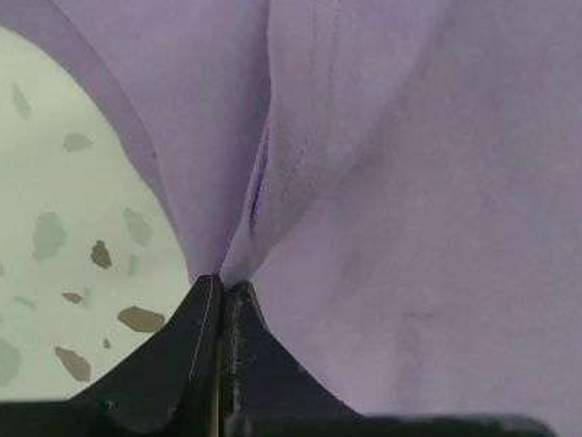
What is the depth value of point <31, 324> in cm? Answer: 24.6
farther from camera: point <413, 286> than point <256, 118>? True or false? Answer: True.
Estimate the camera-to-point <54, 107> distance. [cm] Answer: 20.9
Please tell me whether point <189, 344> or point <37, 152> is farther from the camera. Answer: point <37, 152>
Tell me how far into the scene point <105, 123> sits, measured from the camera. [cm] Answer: 21.0
